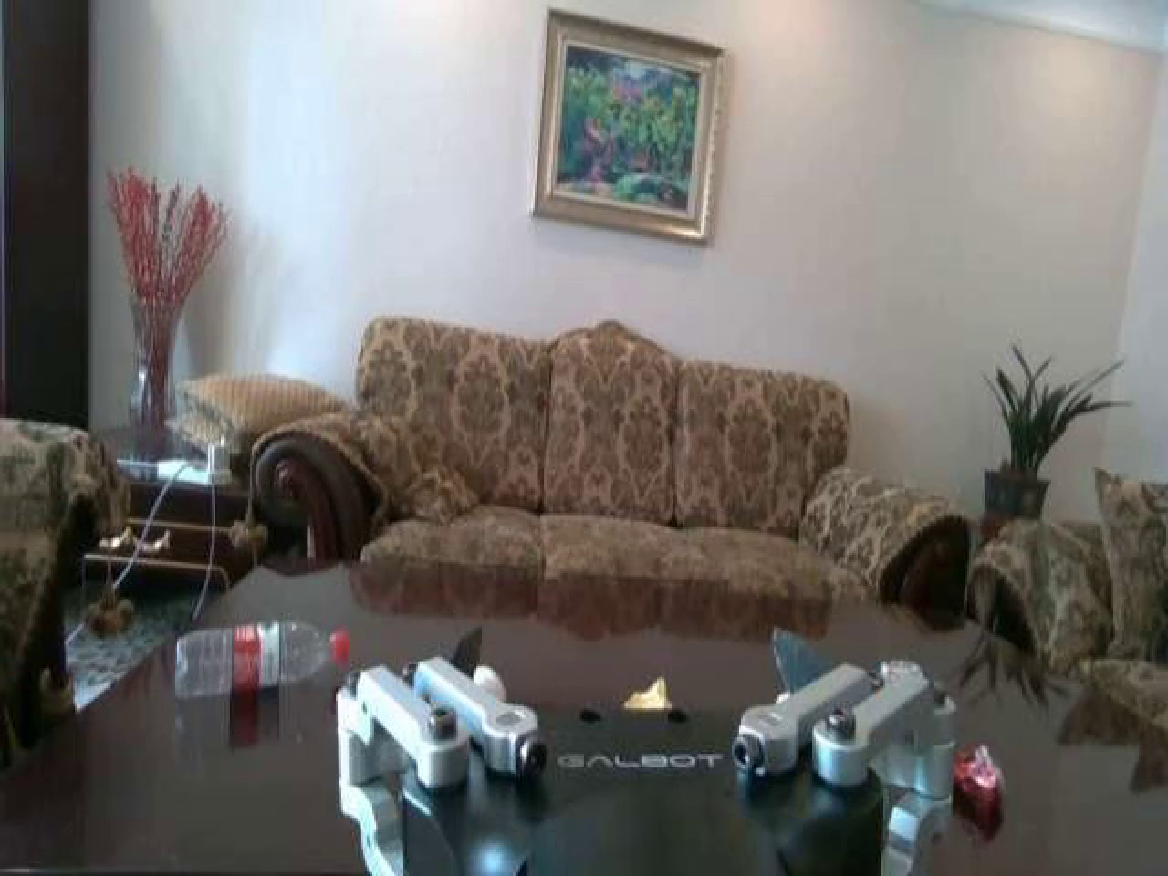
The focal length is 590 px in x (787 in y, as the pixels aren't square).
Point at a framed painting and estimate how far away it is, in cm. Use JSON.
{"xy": [630, 95], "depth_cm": 260.6}
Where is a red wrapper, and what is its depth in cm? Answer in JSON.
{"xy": [979, 780], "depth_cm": 76.6}
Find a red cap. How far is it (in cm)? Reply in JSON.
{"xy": [338, 639], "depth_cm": 85.2}
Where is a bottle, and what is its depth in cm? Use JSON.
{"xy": [252, 656], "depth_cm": 77.7}
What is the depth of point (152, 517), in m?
1.72
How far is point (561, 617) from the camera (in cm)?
116.7
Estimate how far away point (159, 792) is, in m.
0.61
